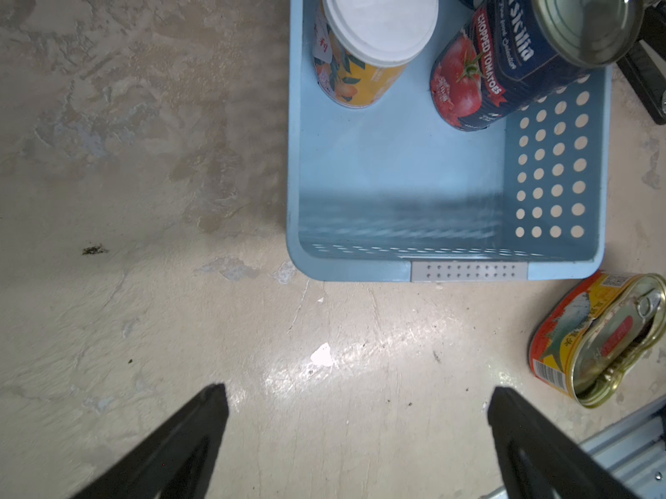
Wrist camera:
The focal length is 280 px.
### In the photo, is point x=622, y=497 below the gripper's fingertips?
yes

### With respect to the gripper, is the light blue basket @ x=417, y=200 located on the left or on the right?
right

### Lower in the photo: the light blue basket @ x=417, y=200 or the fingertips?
the fingertips

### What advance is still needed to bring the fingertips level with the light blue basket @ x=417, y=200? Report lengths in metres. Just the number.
0.17

